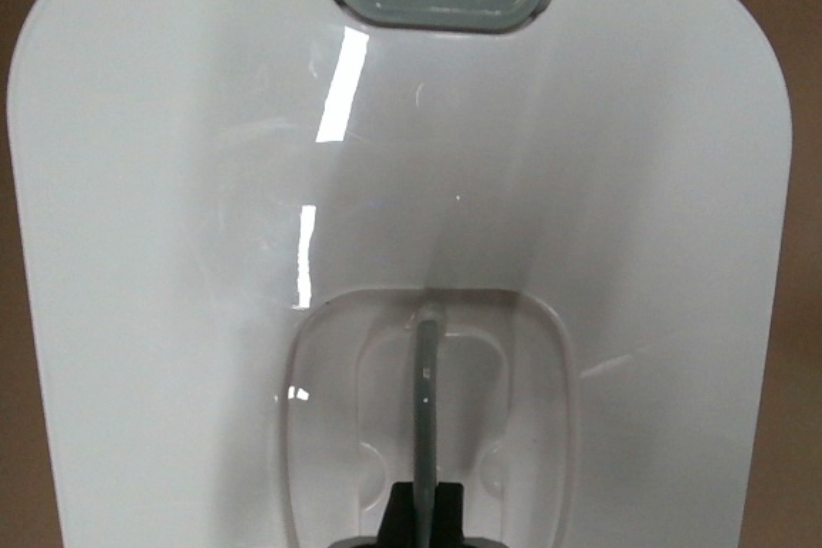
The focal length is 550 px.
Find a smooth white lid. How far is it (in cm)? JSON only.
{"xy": [185, 245], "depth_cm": 18.0}
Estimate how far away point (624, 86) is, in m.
0.18
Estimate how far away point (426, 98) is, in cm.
17.6
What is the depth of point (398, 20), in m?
0.17
